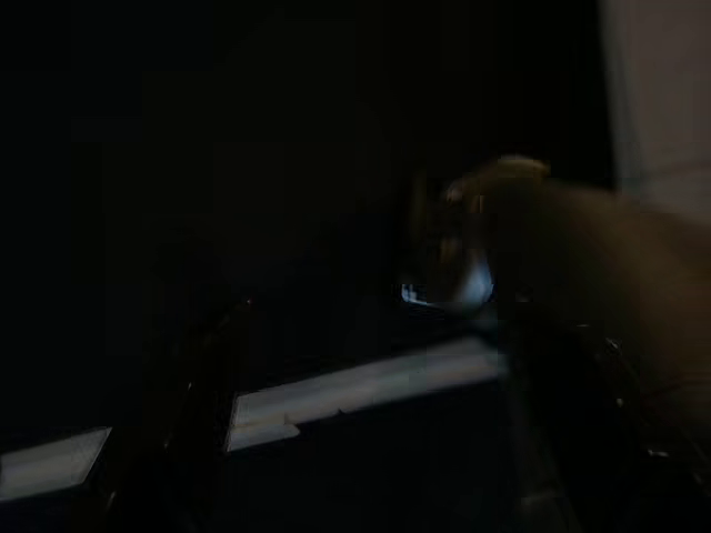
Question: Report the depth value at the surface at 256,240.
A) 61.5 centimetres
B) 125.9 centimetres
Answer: A)

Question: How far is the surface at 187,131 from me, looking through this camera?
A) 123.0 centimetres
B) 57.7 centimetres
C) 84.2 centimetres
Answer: B)

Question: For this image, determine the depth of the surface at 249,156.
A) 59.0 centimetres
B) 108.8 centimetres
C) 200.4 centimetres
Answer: A)

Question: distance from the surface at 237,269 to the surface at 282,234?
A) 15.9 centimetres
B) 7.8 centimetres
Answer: B)

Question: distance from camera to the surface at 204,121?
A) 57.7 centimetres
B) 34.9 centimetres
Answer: A)

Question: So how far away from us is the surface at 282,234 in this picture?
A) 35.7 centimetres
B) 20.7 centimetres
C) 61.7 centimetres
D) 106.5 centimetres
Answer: C)

